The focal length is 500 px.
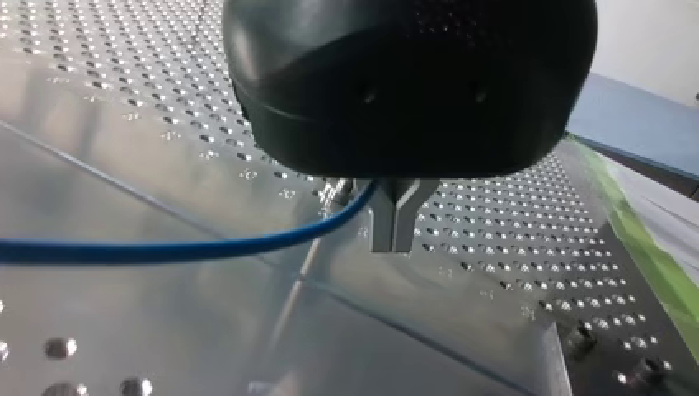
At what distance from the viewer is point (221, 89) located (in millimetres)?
315

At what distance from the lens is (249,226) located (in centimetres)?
19.1

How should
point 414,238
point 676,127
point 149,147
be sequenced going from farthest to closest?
1. point 676,127
2. point 414,238
3. point 149,147

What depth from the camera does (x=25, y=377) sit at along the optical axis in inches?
4.13

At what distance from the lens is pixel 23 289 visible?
0.125m

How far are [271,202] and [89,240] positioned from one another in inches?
3.13

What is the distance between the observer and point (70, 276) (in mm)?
134

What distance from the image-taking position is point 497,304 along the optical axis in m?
0.217

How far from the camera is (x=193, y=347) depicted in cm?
13.0

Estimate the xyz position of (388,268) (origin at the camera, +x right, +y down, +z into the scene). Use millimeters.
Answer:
(14, 22, 206)

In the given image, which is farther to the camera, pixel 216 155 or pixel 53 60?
pixel 53 60

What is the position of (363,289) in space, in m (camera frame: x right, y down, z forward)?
(0.003, 0.028, 0.185)

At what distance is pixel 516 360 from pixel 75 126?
196mm

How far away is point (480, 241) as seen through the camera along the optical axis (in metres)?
0.269

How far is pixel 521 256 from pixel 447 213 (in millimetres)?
46

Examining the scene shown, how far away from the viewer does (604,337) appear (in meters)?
0.231

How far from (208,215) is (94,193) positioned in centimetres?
3.8

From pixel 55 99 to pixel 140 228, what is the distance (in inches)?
3.76

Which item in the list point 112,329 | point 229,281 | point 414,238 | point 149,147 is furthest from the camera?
point 414,238

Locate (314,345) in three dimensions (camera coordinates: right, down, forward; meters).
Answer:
(-0.012, 0.039, 0.149)

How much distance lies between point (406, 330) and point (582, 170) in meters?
0.474

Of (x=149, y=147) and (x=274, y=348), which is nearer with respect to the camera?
(x=274, y=348)

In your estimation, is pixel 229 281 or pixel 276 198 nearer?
pixel 229 281
